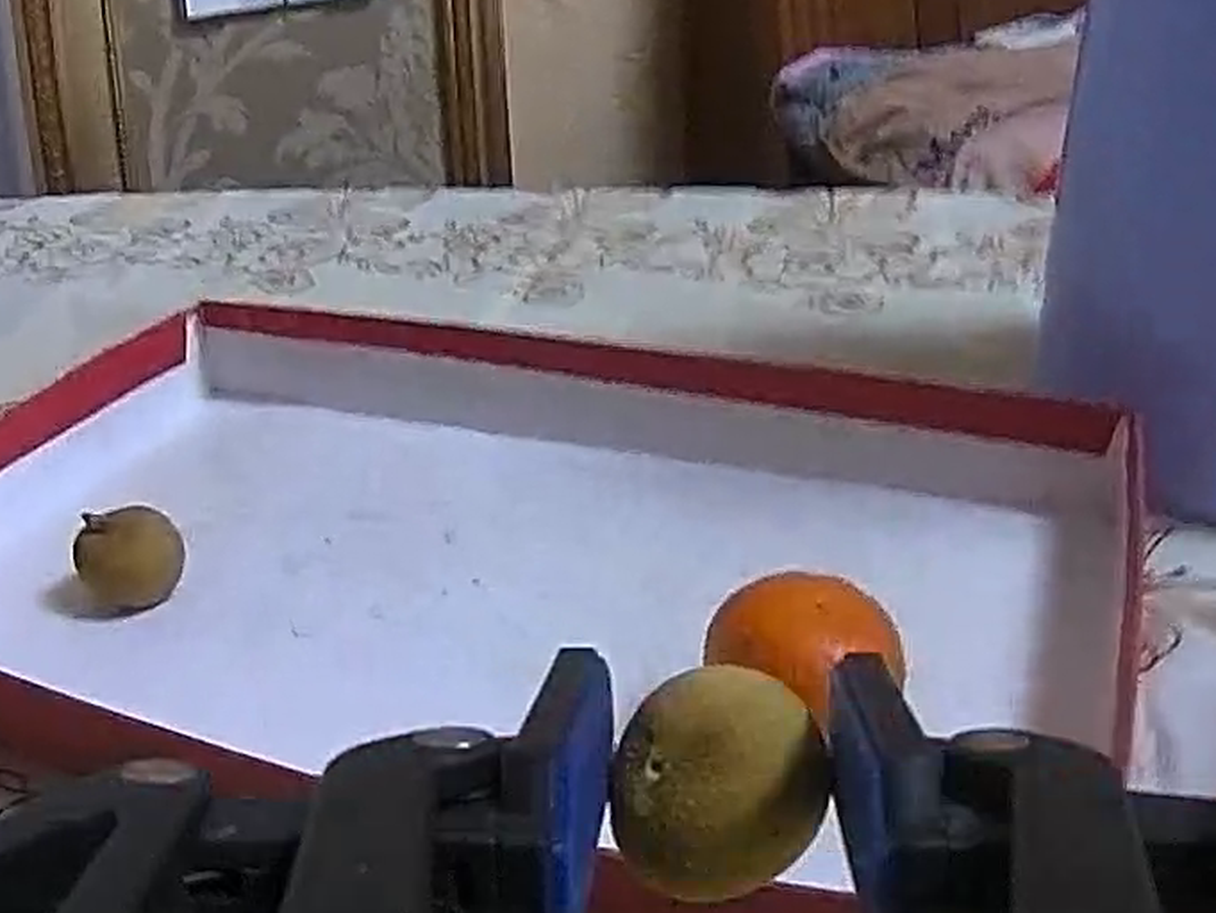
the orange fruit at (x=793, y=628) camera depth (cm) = 27.7
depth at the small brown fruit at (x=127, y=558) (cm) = 33.0
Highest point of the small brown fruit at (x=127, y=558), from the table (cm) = 2.5
